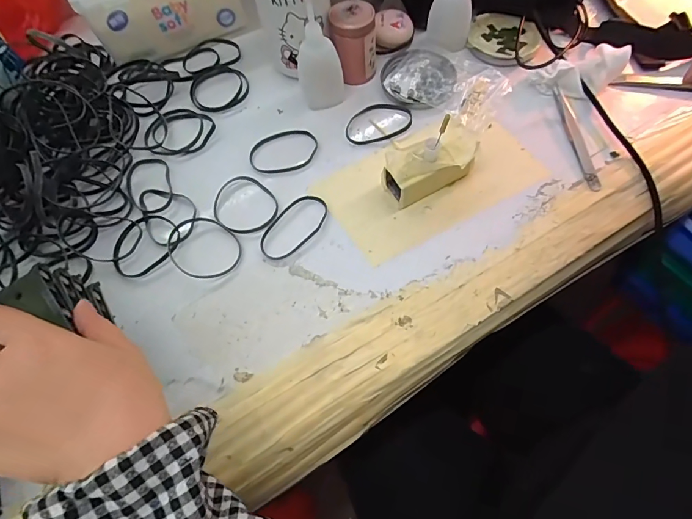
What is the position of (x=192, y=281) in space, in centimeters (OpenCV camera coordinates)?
(-13.1, 2.0, 35.1)

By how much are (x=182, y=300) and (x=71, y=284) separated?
0.078m

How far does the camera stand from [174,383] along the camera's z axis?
31.8cm

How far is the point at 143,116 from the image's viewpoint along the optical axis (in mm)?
446

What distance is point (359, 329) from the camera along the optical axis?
0.321 m

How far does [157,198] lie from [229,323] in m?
0.151

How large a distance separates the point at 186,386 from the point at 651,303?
2.138ft

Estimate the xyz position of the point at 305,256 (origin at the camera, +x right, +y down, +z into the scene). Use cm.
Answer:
(-3.5, -0.2, 35.7)

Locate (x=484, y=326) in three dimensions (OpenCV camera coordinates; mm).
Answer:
(112, 55, 316)

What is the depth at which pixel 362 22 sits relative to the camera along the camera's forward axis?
394mm

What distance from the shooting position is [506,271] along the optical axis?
0.330 meters

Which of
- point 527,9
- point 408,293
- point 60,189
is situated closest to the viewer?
point 408,293

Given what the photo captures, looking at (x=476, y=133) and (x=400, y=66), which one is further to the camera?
(x=400, y=66)

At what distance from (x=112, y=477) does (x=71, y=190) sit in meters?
0.323

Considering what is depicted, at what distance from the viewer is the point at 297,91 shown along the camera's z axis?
0.443 metres

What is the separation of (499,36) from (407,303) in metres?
0.345

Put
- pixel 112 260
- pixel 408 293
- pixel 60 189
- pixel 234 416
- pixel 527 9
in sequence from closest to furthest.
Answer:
pixel 234 416
pixel 408 293
pixel 112 260
pixel 60 189
pixel 527 9

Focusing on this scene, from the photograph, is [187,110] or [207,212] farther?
[187,110]

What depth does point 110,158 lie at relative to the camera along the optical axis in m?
0.412

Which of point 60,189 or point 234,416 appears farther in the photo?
point 60,189

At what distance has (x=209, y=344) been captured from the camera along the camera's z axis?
329 mm

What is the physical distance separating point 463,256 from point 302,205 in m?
0.153

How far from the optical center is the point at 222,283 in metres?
0.350
